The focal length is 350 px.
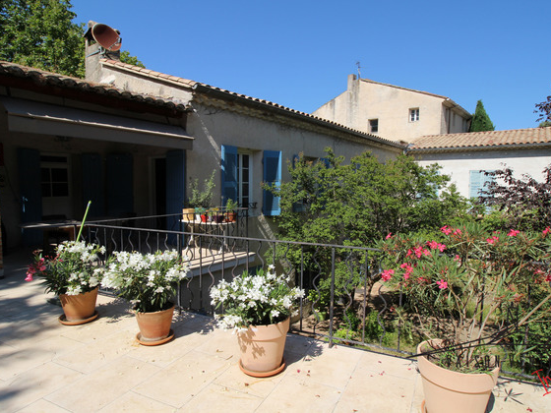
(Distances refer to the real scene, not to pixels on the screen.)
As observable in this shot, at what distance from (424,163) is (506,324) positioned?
1413 centimetres

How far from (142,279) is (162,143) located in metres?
3.71

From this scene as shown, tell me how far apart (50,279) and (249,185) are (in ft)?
17.9

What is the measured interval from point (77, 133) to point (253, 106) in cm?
399

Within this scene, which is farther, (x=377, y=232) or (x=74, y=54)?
(x=74, y=54)

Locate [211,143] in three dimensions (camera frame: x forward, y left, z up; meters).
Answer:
(7.49, 1.38, 1.36)

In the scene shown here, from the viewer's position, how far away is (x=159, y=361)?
306cm

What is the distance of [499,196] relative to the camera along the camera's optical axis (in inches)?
320

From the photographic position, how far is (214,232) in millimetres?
7437

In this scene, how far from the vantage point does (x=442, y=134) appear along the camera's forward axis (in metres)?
18.1

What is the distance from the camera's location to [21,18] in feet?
56.0

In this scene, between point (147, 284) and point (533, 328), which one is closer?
point (147, 284)

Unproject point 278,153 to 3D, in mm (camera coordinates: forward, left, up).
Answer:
(9085, -91, 1371)

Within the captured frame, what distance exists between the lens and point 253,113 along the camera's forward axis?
27.5ft

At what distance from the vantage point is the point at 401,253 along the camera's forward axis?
291cm

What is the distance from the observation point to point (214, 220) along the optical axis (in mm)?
6749

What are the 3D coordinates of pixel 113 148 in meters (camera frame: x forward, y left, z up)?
(8.76, 4.04, 1.44)

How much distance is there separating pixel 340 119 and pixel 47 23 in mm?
15813

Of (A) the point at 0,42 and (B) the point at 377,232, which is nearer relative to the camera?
(B) the point at 377,232

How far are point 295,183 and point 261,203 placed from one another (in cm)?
103

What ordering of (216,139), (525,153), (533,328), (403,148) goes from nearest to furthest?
(533,328) → (216,139) → (525,153) → (403,148)

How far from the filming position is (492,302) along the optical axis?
2.51 metres

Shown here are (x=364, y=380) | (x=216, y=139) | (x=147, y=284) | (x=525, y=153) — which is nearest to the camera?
(x=364, y=380)
